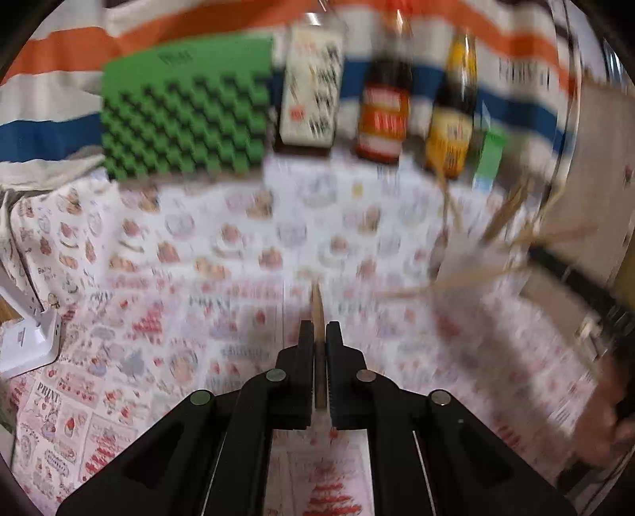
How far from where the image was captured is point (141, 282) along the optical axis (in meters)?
0.26

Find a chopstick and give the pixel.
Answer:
(318, 318)

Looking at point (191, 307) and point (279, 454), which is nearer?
point (279, 454)

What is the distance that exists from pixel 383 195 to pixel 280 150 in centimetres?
13.4

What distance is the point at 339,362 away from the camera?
86 millimetres

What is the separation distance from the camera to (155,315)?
228mm

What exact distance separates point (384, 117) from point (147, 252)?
0.34 m

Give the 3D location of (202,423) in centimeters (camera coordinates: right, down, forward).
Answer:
(-3.1, 4.4, 5.1)

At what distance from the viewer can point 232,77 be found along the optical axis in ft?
0.51

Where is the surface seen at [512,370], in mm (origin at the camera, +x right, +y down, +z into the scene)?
(244, 131, 207)

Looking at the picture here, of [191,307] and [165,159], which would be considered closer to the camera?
[165,159]

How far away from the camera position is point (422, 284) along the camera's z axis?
344 millimetres

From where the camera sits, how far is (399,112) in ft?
0.79

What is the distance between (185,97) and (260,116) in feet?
0.24

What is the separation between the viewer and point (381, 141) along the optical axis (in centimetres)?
26.5

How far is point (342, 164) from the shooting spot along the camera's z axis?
27.1 cm

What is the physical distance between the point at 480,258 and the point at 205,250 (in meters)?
0.34
